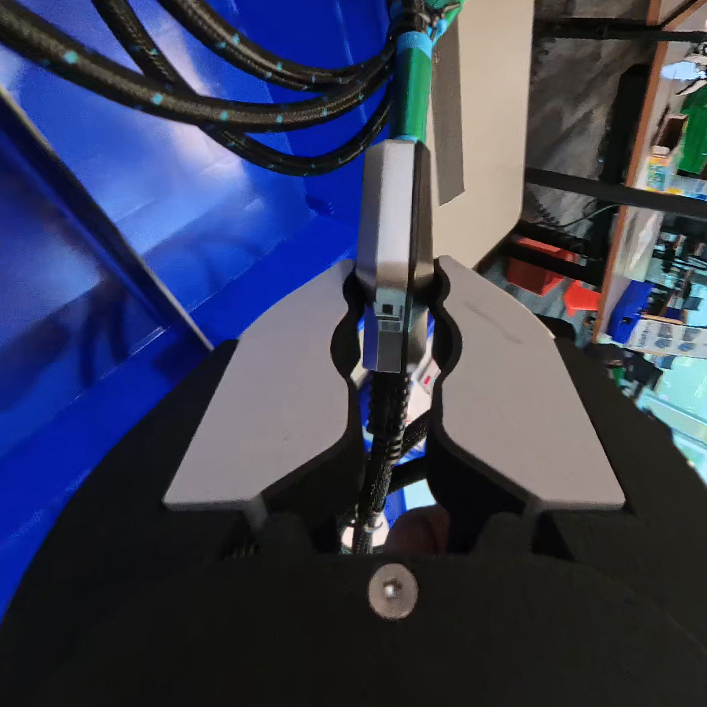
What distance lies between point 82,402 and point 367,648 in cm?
27.3

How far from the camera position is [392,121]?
0.107 m

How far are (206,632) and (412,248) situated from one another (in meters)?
0.075

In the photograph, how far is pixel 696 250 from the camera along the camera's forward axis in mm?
3905

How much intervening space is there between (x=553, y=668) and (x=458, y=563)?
13mm

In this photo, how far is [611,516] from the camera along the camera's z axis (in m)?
0.061

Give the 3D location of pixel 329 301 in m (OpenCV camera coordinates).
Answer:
(-0.005, -0.014, 0.107)

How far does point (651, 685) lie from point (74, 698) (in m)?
0.057

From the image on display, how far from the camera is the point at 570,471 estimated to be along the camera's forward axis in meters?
0.067

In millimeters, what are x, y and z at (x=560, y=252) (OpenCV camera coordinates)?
(1350, -662, 2591)

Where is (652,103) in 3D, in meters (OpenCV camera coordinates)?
(0.963, -0.802, 1.185)

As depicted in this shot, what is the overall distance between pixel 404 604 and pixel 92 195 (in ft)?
0.816

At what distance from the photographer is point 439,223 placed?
458 mm

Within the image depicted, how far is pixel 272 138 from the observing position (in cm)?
27.5

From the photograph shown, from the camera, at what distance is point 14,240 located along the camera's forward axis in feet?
0.717

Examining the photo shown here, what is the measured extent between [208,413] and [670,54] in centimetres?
171.8

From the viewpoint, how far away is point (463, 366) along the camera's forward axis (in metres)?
0.086

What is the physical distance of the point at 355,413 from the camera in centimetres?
8.0
